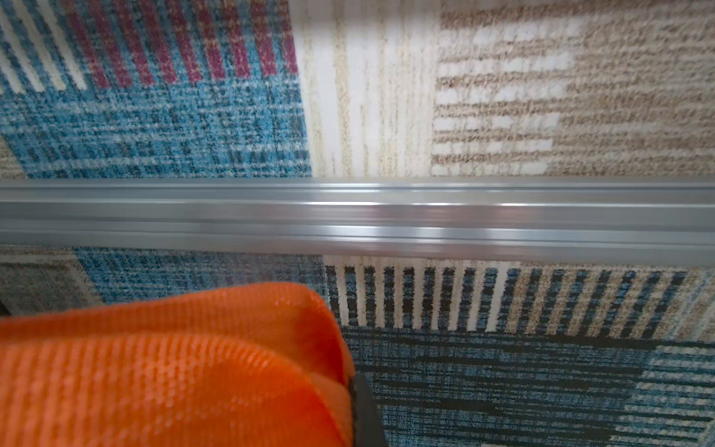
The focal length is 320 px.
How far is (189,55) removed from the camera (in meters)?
0.17

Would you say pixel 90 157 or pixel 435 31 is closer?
pixel 435 31

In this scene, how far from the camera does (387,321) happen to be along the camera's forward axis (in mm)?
272

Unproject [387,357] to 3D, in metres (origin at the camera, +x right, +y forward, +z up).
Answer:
(0.027, 0.294, -0.115)

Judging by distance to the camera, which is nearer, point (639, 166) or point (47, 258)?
point (639, 166)

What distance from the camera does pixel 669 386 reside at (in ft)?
0.91

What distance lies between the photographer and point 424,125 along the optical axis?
0.612 ft

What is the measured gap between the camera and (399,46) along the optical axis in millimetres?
166

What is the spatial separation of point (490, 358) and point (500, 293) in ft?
0.23

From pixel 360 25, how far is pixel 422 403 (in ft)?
1.03

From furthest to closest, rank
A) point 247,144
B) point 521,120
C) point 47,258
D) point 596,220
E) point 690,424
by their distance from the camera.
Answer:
1. point 690,424
2. point 47,258
3. point 247,144
4. point 521,120
5. point 596,220

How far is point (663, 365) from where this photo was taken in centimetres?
26.8

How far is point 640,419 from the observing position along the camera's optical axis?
0.30m

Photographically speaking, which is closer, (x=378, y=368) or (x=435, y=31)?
(x=435, y=31)

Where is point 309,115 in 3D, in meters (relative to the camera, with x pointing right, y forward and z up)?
(-0.029, 0.188, 0.061)

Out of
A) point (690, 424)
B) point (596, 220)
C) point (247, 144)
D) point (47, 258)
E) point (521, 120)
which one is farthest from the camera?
point (690, 424)

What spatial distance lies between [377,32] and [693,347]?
0.32 meters

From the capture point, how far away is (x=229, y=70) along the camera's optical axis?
6.98 inches

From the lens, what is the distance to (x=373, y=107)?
0.18 m

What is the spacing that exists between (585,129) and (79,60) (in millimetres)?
295

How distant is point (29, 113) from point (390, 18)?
0.24 metres

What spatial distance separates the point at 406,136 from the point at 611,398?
0.29 m

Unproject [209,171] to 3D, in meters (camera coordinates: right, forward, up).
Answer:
(-0.103, 0.214, 0.034)
